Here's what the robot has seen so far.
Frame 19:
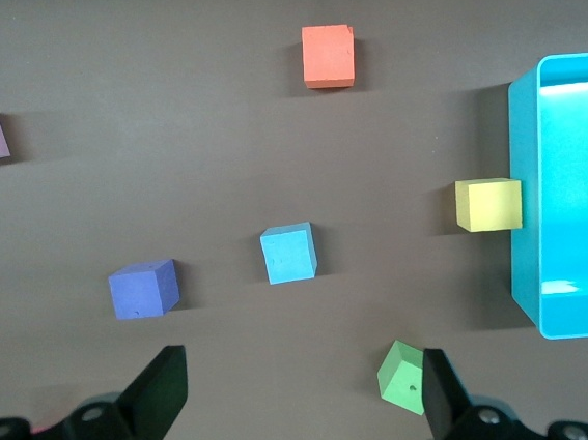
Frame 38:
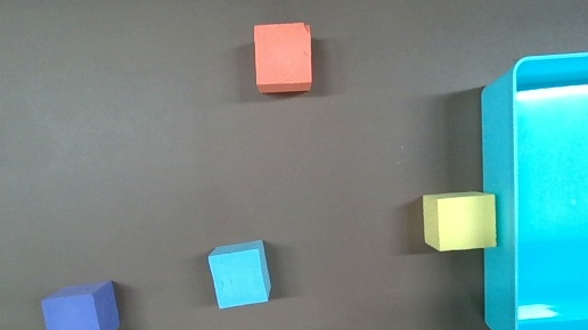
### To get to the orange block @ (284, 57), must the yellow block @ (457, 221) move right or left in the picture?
left

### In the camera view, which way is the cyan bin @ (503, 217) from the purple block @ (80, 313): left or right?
right

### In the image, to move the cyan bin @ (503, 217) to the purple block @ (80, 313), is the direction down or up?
down

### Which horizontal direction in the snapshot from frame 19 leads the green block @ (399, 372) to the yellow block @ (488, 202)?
right

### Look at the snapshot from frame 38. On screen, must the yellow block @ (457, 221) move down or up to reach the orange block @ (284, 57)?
up

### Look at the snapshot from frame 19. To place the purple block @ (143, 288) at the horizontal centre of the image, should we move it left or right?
right

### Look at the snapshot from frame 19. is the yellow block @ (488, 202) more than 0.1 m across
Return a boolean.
False

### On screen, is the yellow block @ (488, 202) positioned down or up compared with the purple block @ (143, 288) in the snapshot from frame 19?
up

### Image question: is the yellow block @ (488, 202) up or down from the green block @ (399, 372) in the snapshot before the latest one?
up

